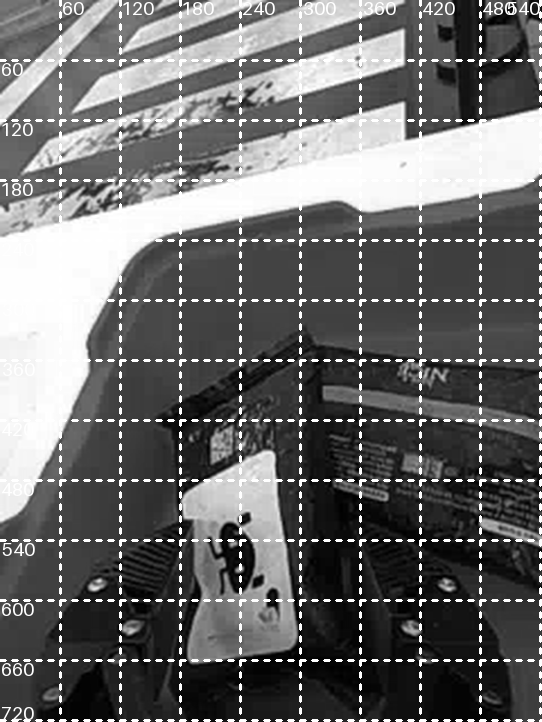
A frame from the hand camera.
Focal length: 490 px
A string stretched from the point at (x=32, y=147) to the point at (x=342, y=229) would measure 11.8 feet.
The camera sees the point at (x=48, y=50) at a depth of 15.9 feet.
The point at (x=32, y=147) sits 10.4 feet from the camera.
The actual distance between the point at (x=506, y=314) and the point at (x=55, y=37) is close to 21.0 feet.
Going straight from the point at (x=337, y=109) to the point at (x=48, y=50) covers 13.9 feet.
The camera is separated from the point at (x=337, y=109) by 6.8 feet.
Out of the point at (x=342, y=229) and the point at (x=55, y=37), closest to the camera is the point at (x=342, y=229).
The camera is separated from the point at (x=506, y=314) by 0.8 feet.
